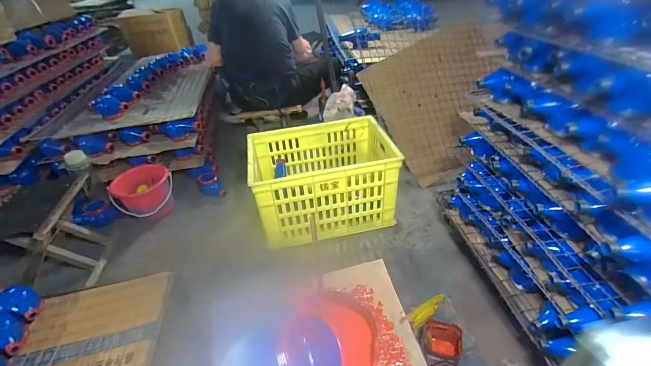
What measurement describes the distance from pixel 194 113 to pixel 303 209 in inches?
27.72

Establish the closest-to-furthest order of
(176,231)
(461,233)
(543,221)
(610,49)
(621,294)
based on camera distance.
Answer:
(610,49) < (621,294) < (543,221) < (461,233) < (176,231)

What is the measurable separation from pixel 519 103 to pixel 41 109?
6.248ft

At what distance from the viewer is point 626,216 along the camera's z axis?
476 millimetres

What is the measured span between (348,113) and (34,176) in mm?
1359

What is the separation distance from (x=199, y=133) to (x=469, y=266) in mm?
1209

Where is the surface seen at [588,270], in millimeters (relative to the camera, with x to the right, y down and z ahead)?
(511, 170, 608)

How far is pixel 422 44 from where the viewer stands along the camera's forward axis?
1342mm

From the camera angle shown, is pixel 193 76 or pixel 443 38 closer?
pixel 443 38

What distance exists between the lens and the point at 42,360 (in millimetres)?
747

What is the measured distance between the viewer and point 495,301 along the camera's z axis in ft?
3.12

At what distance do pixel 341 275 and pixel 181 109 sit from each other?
111.5 cm

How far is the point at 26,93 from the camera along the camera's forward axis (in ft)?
4.50

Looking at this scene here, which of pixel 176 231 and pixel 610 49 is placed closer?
pixel 610 49

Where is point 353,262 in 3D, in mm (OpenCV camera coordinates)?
(94, 267, 1053)

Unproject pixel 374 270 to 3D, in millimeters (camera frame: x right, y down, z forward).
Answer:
(108, 192, 687)

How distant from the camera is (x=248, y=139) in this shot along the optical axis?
1.15 meters

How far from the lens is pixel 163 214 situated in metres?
1.28

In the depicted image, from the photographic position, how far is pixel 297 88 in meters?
1.51

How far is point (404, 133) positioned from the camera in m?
1.37

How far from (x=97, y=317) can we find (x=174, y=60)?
1.45 metres

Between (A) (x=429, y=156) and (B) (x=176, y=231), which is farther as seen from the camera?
(A) (x=429, y=156)

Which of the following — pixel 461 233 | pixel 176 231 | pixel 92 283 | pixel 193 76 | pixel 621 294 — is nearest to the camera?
pixel 621 294
